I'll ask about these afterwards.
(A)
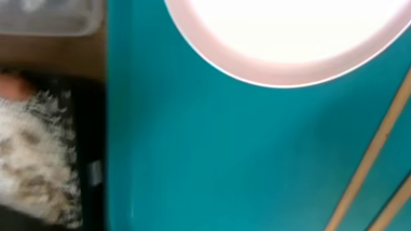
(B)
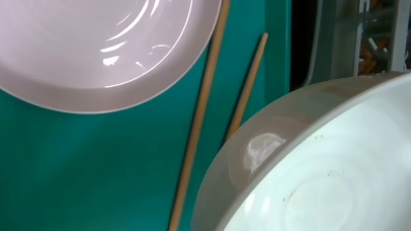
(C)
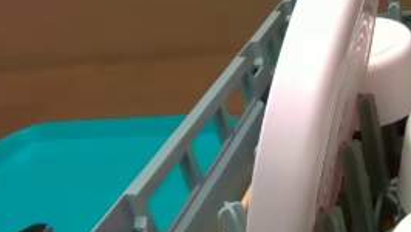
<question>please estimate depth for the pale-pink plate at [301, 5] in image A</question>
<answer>225 mm</answer>
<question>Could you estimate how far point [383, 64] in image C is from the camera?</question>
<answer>334 mm</answer>
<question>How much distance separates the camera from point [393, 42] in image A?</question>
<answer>201 mm</answer>
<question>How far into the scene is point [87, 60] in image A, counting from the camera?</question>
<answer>343 mm</answer>
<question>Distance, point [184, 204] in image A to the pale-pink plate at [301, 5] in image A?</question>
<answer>189 mm</answer>
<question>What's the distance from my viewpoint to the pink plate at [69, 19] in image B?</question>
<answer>223 mm</answer>
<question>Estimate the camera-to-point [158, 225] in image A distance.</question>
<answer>330 mm</answer>
